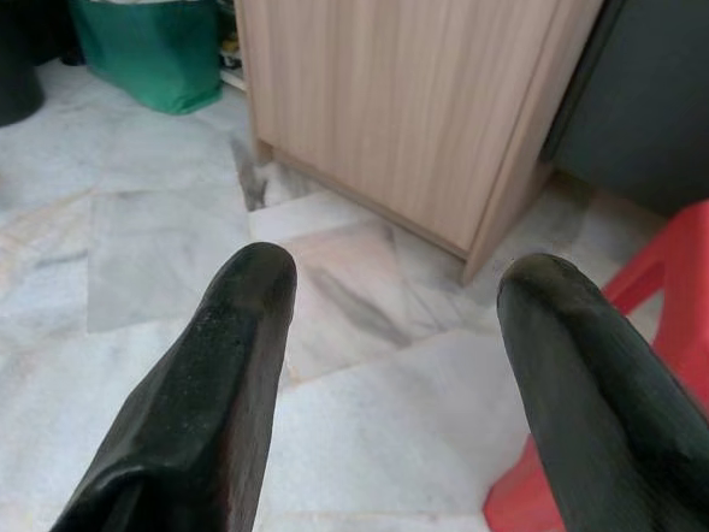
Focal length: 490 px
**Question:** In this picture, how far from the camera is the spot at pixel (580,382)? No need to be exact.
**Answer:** 70 mm

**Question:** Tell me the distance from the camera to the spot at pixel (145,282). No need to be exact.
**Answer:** 938 mm

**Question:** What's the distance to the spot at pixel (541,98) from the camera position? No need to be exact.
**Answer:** 679 mm

